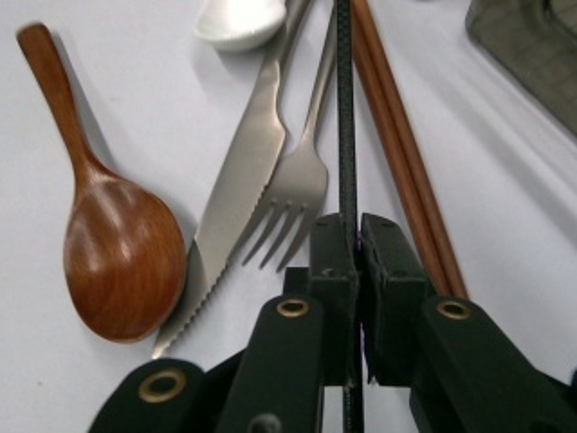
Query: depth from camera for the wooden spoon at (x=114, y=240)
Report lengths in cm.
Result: 13.6 cm
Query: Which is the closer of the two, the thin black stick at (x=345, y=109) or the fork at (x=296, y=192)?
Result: The thin black stick
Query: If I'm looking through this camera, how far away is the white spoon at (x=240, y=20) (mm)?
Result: 180 mm
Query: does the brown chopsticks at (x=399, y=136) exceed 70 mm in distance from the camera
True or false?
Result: True
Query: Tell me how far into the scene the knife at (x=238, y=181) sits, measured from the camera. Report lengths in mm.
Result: 152 mm
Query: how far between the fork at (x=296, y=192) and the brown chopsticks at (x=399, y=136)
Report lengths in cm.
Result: 4.6 cm
